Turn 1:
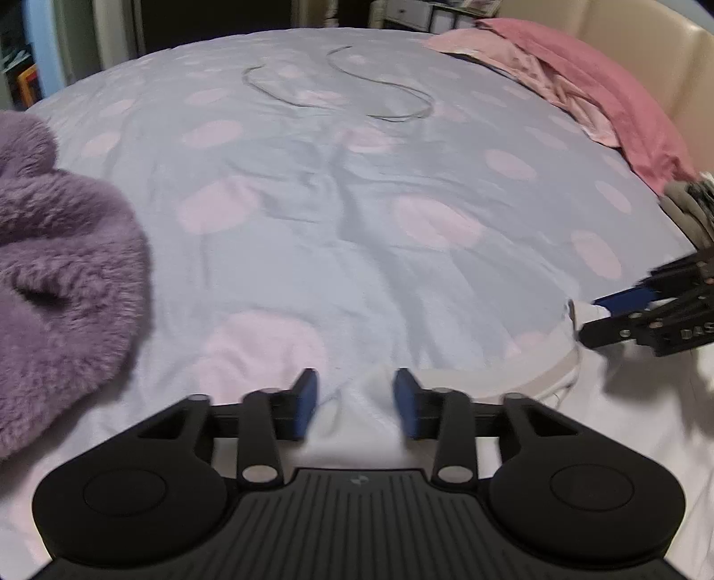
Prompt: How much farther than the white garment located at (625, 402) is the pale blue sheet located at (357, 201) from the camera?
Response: 9.4 cm

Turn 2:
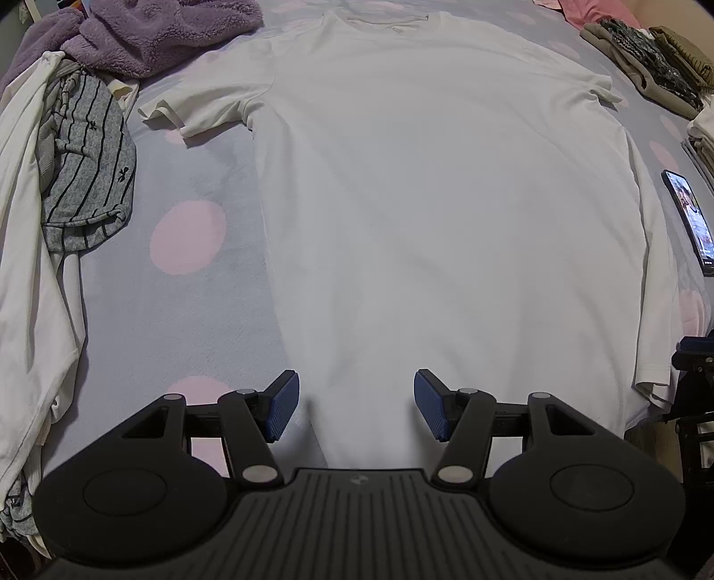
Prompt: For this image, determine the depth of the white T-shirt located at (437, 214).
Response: 25.1 cm

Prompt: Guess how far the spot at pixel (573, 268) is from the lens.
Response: 23.7 cm

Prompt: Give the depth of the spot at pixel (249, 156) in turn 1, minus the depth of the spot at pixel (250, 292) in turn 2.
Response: 6.5 cm

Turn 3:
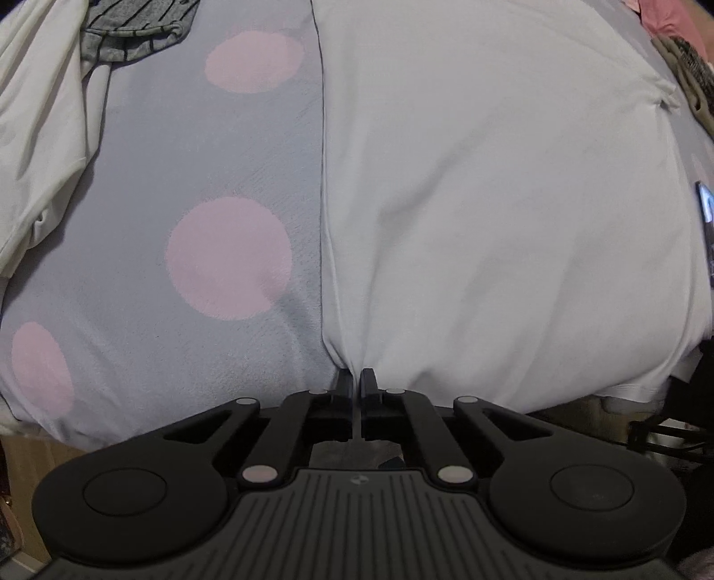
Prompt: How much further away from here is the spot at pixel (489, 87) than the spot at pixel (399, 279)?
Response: 3.4 cm

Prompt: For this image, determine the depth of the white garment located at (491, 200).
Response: 19.6 cm

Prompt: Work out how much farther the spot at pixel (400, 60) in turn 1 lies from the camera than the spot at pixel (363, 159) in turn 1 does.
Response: 30.2 cm

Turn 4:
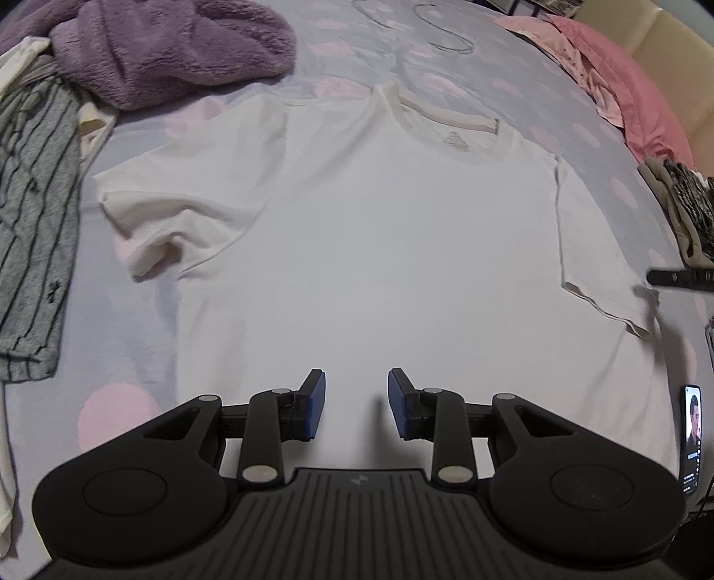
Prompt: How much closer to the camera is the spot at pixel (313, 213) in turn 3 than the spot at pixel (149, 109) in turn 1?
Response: 19.3 cm

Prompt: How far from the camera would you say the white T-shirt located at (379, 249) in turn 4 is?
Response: 25.0 cm

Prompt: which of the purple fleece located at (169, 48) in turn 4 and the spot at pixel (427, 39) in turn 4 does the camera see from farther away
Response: the spot at pixel (427, 39) in turn 4

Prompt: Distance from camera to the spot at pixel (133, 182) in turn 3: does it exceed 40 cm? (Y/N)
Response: N

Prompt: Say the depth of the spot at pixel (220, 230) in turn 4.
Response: 22.7 cm

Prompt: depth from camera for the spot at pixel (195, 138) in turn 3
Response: 17.4 cm

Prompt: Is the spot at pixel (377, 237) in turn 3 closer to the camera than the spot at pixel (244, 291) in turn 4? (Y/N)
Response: Y

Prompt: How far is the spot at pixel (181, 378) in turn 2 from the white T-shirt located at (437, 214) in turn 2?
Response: 22.9 cm

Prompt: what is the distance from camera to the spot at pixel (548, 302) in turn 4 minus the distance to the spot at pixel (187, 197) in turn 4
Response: 5.7 cm

